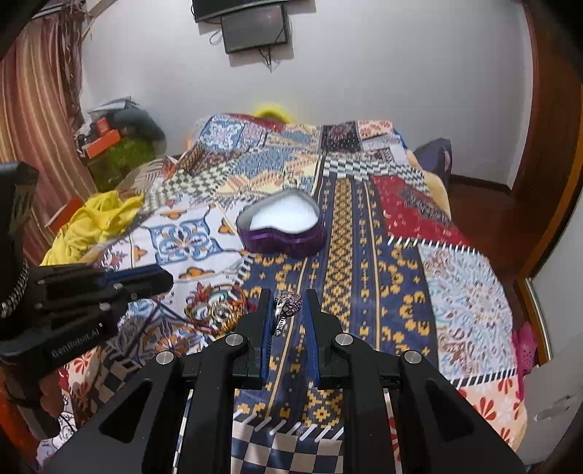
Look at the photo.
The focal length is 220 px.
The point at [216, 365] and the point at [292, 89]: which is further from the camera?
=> the point at [292, 89]
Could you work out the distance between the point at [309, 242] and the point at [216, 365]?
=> 17.9 centimeters
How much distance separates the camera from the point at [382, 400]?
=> 4.8 centimeters
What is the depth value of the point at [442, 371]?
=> 11.8 centimeters
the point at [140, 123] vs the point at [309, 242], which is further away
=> the point at [140, 123]
